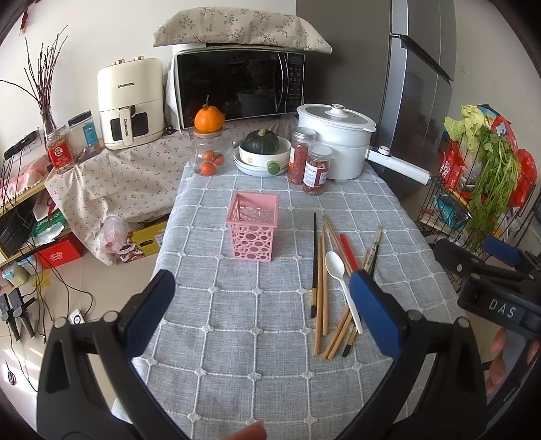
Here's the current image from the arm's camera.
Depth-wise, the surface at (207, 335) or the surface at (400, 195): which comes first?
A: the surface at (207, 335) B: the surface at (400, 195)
A

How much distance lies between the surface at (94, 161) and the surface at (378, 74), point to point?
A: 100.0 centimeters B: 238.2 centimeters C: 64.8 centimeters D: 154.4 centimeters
A

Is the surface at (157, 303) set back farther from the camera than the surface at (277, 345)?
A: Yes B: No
B

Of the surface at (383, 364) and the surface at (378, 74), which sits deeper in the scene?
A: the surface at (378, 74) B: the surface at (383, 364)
A

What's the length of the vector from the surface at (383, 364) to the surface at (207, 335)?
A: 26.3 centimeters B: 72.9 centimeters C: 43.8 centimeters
A

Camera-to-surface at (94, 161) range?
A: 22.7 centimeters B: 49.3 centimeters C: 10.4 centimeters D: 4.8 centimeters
B

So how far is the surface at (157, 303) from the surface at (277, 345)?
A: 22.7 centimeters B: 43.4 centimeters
A

